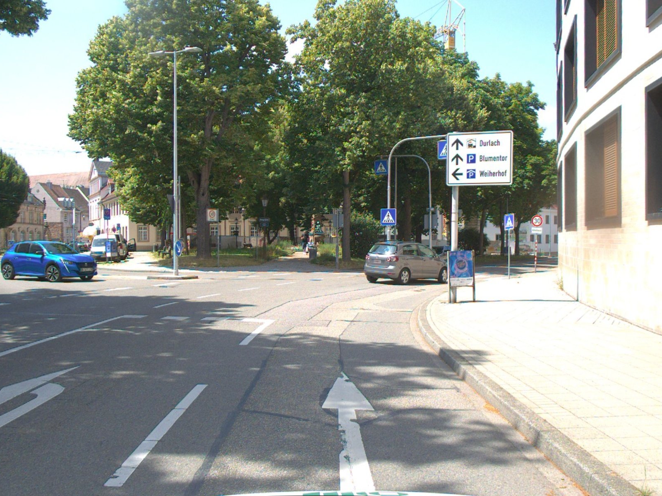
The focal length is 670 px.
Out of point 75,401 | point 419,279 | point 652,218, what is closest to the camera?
point 75,401

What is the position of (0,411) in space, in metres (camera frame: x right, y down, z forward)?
(-3.06, 1.44, 6.14)

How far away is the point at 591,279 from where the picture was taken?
602 inches

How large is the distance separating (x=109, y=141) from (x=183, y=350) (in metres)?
27.2

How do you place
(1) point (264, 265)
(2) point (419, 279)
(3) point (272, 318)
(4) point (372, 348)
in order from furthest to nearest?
1. (1) point (264, 265)
2. (2) point (419, 279)
3. (3) point (272, 318)
4. (4) point (372, 348)

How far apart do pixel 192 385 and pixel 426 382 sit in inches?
103

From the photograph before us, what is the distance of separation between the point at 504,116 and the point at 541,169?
6074 millimetres

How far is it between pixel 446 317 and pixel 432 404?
712 cm

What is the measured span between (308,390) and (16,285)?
19.0m

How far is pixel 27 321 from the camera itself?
42.0 feet

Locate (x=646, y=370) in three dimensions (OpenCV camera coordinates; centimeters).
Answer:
(348, 129, 742)

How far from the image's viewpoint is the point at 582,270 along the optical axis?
53.4ft

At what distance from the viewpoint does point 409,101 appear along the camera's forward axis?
39140 millimetres

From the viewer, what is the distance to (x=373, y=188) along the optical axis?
47861mm

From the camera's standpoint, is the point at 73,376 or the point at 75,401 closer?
the point at 75,401

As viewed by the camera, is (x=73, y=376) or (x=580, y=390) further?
(x=73, y=376)

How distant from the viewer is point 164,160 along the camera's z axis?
3789 centimetres

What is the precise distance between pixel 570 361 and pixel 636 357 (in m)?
0.90

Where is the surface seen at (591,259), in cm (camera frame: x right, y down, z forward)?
(586, 24, 1515)

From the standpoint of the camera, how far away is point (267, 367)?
8.55m

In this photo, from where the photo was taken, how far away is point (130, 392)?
6933 millimetres

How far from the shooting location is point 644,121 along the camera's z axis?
441 inches
